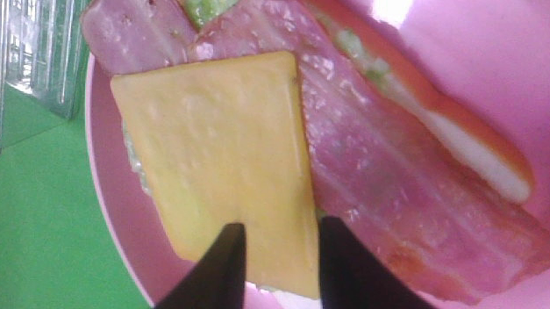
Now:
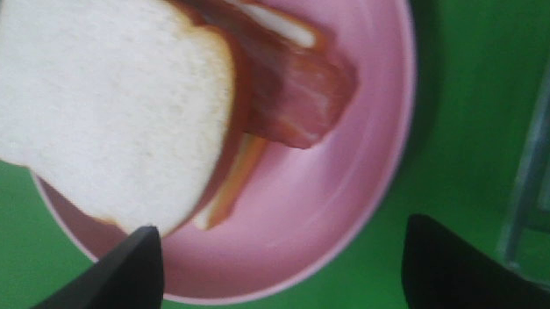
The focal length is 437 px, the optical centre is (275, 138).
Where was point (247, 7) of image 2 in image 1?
[430, 116]
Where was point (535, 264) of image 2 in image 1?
out of view
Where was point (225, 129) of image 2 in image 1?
out of view
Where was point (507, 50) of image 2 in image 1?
out of view
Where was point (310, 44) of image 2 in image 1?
[521, 193]
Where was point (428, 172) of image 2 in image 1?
out of view
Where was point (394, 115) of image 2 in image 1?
out of view
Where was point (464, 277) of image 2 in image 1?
on the gripper
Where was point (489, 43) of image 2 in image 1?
out of view
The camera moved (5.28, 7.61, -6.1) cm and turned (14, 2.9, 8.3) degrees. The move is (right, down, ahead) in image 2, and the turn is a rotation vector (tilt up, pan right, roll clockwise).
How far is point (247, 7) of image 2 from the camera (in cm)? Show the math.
Same point in image 1: (430, 116)
Lens distortion: small
Without the rotation = (430, 116) rotated by (-14, -2.9, -8.3) degrees = (410, 202)
Disparity in y = 202 - 7 = 195 px
Pixels from centre = 202 - 138 = 64 px
Depth = (focal length * move down - pixels from centre * move ahead) / disparity = (437 * 7.61 - 64 * (-6.1)) / 195 = (3325.57 - (-390.4)) / 195 = 3715.97 / 195 = 19.1 cm
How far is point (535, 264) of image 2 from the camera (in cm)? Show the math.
Same point in image 1: out of view, so can't triangulate
Depth ~ 18.3 cm
